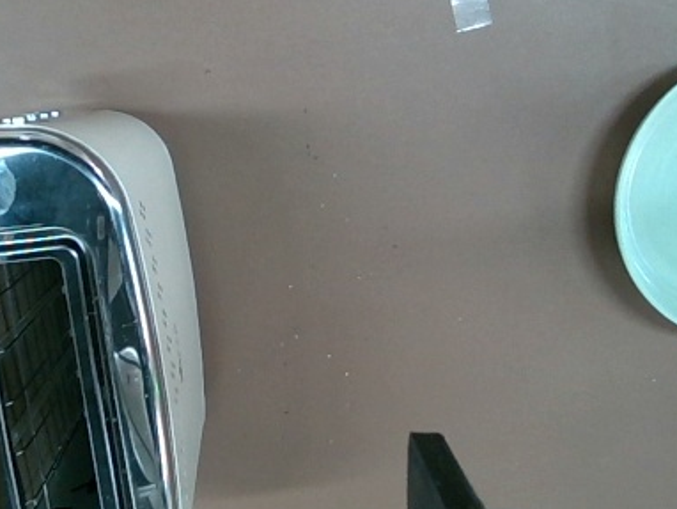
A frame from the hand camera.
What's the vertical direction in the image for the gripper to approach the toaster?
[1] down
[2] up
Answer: 2
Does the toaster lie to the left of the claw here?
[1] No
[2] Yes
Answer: 2
